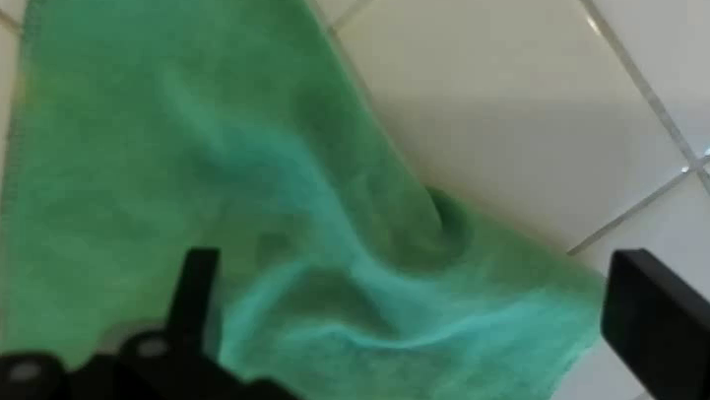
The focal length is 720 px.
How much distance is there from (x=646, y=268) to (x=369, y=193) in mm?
71

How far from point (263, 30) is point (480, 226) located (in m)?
0.08

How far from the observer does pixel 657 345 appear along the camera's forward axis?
14.6 centimetres

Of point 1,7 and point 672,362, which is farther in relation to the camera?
point 1,7

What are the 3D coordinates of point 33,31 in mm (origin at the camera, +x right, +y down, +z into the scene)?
(-77, -41, 166)

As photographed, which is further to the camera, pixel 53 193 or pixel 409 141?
pixel 409 141

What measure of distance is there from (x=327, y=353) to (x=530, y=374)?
7.4cm

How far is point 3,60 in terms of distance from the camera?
0.573 feet

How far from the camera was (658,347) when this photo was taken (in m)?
0.14

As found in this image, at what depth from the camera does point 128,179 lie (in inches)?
7.42

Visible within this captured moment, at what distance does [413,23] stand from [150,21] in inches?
2.69

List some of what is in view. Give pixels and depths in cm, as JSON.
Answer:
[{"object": "towel", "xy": [160, 83], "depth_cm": 17.4}]

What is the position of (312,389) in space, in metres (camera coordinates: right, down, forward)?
(-0.014, 0.063, 0.241)

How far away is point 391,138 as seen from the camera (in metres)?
0.21

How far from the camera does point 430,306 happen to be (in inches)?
8.26

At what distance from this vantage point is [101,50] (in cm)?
16.9

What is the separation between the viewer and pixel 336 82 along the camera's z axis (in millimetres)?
182

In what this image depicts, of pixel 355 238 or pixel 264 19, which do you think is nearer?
pixel 264 19
